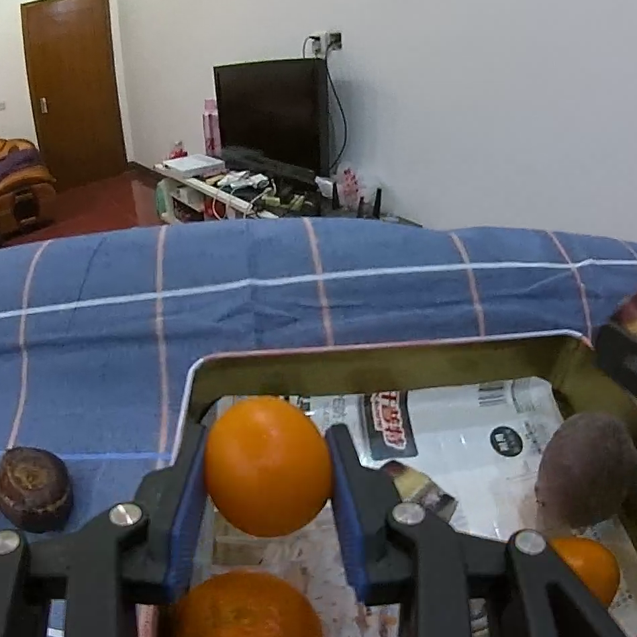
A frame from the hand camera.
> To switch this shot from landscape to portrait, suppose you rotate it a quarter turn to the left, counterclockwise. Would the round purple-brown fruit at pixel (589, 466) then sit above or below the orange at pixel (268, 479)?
Above.
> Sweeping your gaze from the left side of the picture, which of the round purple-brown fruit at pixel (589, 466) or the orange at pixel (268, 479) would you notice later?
The round purple-brown fruit.
